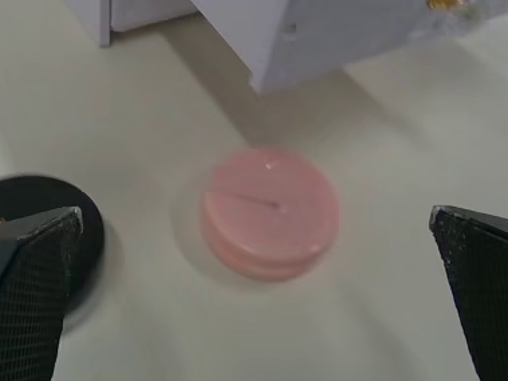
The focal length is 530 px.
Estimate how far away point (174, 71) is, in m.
0.258
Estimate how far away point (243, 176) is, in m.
0.215
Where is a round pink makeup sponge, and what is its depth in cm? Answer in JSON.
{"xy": [268, 204], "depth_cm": 20.9}
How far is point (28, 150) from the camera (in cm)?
22.0
